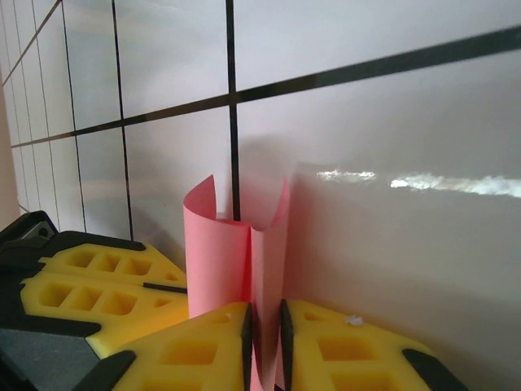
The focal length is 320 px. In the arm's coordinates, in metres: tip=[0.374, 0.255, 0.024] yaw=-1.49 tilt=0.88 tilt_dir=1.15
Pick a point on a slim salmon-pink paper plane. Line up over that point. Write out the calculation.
Slim salmon-pink paper plane: pixel (234, 260)
Spot straight below the gripper: (267, 317)
Gap right in the picture ≈ -0.005 m
Gap up in the picture ≈ 0.018 m
Picture right, in the arm's axes = (cos(yaw), sin(yaw)) = (cos(-1.49), sin(-1.49)) = (0.081, -0.997)
Picture up, in the arm's axes = (-sin(yaw), cos(yaw)) = (0.997, 0.081)
Move = gap right · picture right + gap up · picture up = -0.005 · (0.081, -0.997) + 0.018 · (0.997, 0.081) = (0.018, 0.006) m
Goal = tip + move = (0.374, 0.255) + (0.018, 0.006) = (0.392, 0.261) m
Distance to move = √(0.018² + 0.006²) = 0.019 m
Lined up before moving (within 0.02 m)? 0.019 < 0.02, so yes
